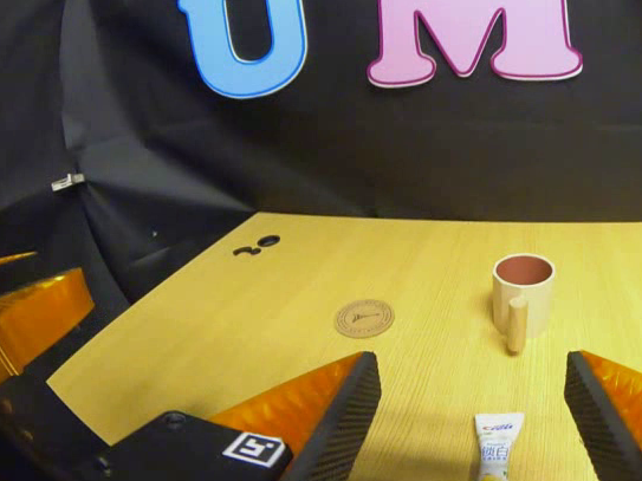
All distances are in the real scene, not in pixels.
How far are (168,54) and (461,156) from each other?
27.92 inches

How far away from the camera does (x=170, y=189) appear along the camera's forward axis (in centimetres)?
99.7

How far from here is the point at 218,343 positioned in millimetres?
587

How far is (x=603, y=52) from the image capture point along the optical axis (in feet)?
1.31

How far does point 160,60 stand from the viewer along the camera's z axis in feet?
2.51

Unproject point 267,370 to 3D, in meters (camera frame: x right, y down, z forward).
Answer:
(-0.089, 0.205, 0.516)

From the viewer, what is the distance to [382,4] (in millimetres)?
505

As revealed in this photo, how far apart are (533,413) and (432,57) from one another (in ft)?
1.96

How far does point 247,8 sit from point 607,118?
2.299 ft

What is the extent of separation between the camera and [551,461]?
0.885 ft

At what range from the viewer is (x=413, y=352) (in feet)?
1.59

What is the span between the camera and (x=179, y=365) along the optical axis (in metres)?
0.55

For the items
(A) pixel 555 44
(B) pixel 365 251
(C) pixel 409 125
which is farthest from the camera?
(B) pixel 365 251

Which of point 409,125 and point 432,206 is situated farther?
point 432,206

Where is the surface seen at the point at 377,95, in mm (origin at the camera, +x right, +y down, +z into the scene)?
(87, -287, 623)

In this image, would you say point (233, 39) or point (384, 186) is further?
point (384, 186)

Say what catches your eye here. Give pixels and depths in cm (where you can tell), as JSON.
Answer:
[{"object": "coaster", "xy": [363, 319], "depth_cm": 57.6}, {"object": "cup", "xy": [527, 286]}]

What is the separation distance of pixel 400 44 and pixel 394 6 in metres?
0.07
